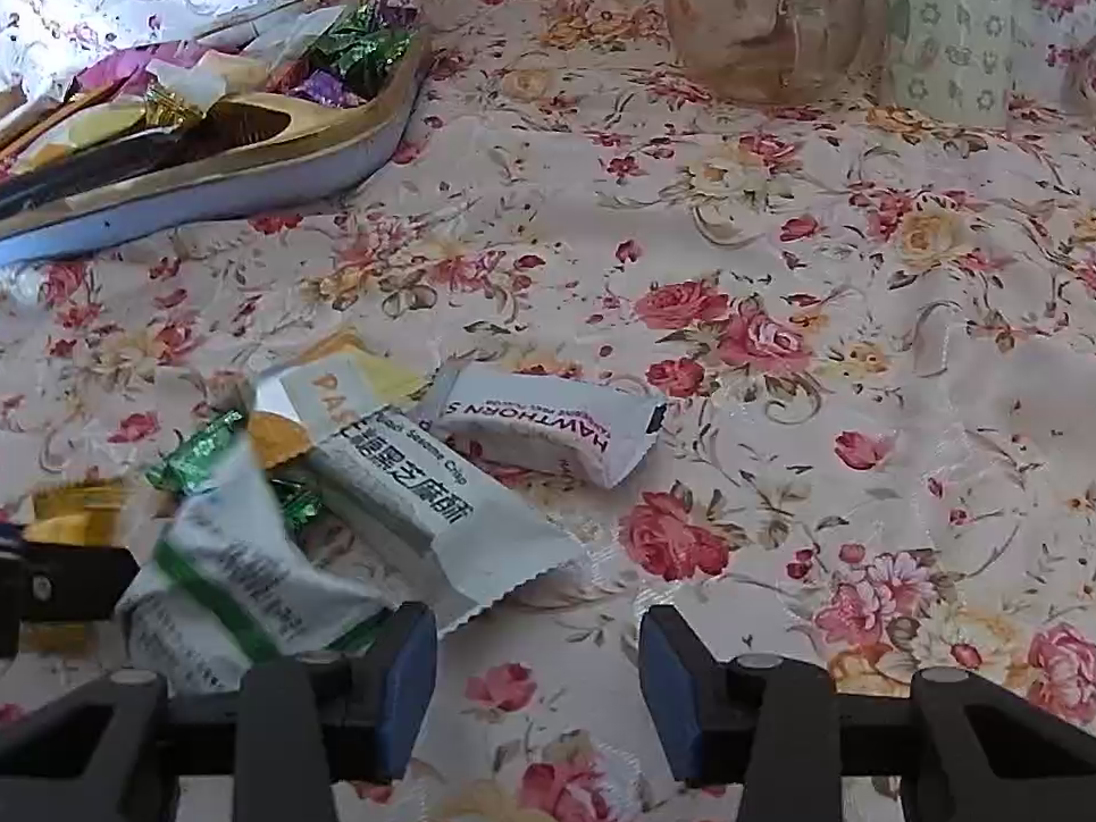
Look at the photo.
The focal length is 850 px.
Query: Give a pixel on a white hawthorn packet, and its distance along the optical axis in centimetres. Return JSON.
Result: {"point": [554, 426], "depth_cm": 21.3}
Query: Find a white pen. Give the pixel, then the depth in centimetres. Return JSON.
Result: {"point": null, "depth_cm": null}
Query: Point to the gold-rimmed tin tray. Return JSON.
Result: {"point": [158, 216]}
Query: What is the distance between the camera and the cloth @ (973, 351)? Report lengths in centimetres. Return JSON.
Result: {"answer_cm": 22.3}
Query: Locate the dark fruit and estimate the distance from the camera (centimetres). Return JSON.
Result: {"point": null, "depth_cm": null}
